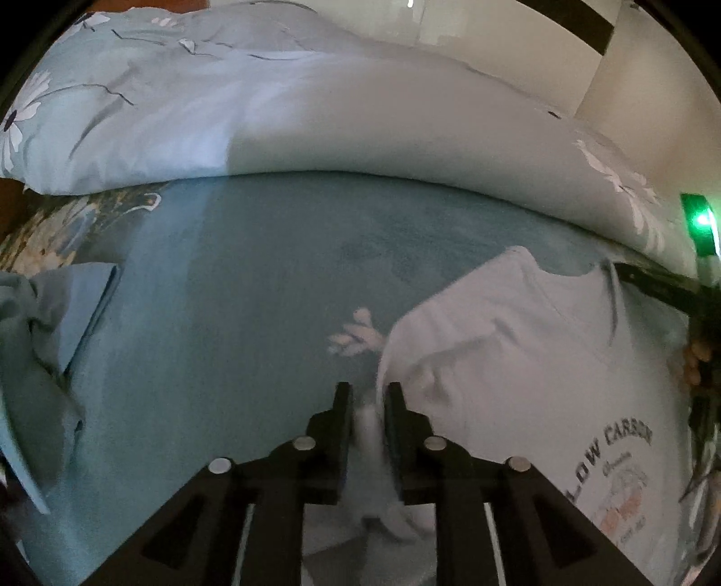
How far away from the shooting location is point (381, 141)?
0.652 feet

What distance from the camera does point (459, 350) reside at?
0.474 ft

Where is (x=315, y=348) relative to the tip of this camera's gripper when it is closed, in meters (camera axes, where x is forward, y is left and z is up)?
(0.016, 0.025, 0.016)

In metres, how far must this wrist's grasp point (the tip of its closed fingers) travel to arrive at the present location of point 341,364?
0.019

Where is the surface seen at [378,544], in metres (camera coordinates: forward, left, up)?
(0.101, -0.007, -0.114)

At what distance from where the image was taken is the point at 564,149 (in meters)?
0.203

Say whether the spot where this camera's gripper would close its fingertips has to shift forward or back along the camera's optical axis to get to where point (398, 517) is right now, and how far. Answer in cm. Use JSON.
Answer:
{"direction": "back", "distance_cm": 2.1}

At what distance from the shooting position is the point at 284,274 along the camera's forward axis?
0.167 m

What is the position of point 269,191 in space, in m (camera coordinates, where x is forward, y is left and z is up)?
(0.205, 0.078, 0.102)

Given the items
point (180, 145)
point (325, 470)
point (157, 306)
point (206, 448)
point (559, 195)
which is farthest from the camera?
point (559, 195)

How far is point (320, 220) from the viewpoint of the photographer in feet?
0.632

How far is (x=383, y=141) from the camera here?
0.652 ft

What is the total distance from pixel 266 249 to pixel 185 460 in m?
0.140

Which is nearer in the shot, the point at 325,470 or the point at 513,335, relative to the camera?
the point at 325,470

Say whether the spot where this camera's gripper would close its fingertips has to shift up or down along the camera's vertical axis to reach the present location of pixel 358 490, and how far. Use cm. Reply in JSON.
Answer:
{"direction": "down", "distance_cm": 5.1}

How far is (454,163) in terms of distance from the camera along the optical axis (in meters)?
0.208

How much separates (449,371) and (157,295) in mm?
192

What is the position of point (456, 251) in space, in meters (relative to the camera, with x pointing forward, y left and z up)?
(0.192, -0.069, 0.046)

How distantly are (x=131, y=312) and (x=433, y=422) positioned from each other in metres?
0.204

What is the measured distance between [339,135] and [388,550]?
0.283 m

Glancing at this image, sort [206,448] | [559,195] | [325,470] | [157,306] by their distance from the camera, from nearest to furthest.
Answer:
[325,470], [206,448], [157,306], [559,195]

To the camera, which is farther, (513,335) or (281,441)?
(513,335)

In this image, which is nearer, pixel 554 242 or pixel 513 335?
pixel 513 335

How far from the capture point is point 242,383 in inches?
5.23

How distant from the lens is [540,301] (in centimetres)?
16.6

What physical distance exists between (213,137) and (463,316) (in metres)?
0.252

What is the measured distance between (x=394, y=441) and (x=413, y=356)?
58 mm
